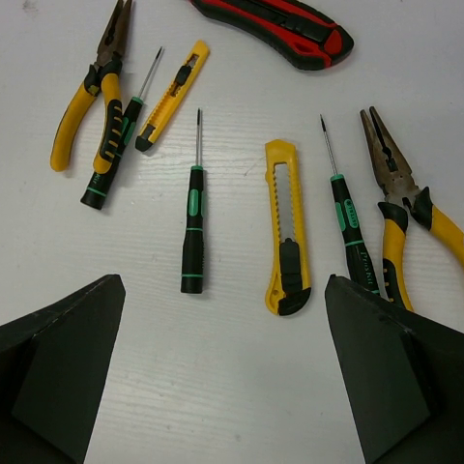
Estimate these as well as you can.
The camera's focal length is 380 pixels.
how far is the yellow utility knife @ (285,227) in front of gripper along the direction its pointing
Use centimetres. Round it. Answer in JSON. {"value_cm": 10}
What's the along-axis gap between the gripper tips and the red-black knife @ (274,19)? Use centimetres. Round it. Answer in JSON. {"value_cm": 22}
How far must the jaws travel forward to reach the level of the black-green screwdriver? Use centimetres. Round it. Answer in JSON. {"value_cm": 11}
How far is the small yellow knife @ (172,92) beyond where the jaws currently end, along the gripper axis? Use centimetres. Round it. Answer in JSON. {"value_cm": 20}
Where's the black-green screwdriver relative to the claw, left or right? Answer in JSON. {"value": "left"}
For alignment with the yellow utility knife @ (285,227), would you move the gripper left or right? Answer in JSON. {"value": "right"}
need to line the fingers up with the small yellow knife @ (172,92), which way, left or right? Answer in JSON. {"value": "left"}
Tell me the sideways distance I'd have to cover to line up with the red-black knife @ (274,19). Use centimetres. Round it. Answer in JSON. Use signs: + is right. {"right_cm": 4}
